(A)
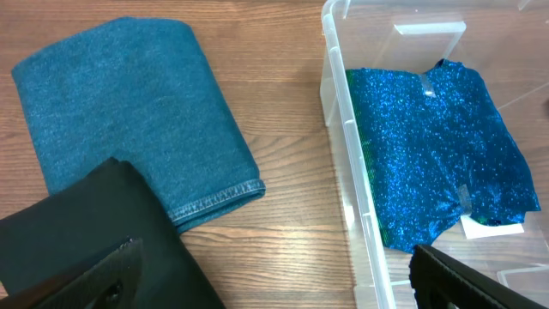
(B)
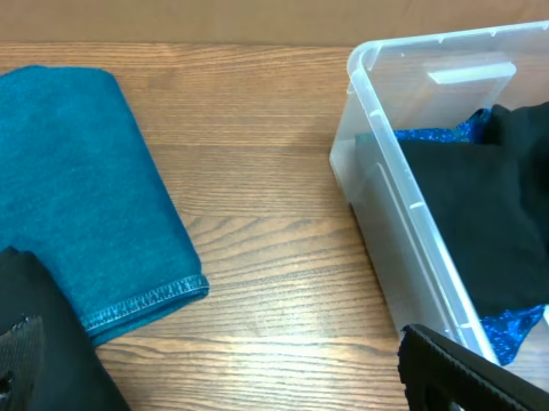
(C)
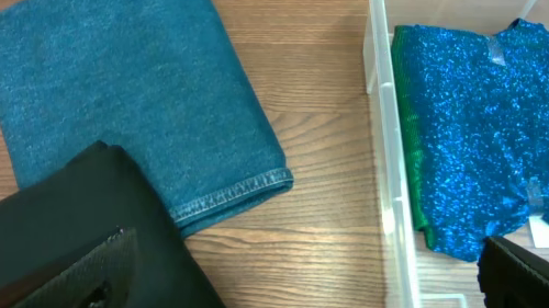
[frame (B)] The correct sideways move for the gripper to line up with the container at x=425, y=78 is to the right.
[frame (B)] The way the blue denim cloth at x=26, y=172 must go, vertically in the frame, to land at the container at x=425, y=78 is up.
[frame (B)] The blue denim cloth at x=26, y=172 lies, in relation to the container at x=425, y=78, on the left side of it in the image.
